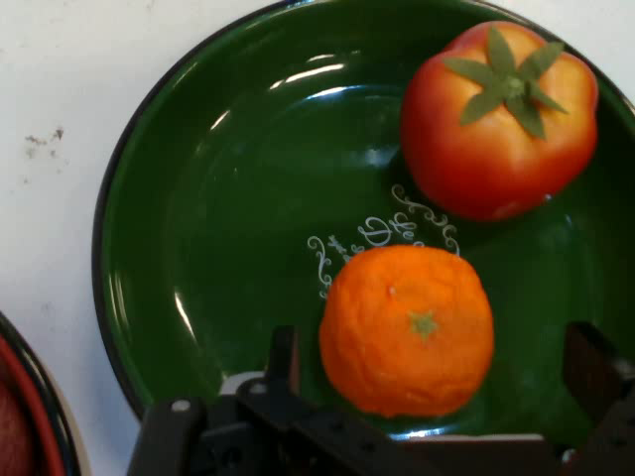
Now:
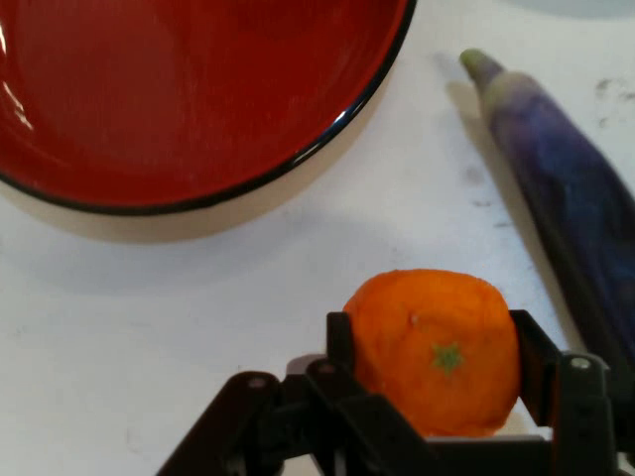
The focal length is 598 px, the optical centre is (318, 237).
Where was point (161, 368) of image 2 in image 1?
out of view
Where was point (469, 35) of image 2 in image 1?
out of view
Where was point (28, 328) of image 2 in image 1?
out of view
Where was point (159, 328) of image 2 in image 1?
out of view
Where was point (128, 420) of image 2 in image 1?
out of view
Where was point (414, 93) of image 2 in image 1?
out of view
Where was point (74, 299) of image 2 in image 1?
out of view
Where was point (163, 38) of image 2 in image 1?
out of view
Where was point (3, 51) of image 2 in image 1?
out of view
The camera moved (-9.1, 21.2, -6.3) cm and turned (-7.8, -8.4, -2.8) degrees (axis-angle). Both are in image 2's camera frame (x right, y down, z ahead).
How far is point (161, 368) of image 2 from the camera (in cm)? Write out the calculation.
In image 1: out of view, so can't triangulate
Estimated depth ≈ 27.2 cm
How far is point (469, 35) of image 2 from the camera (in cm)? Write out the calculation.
In image 1: out of view, so can't triangulate
Estimated depth ≈ 29.1 cm
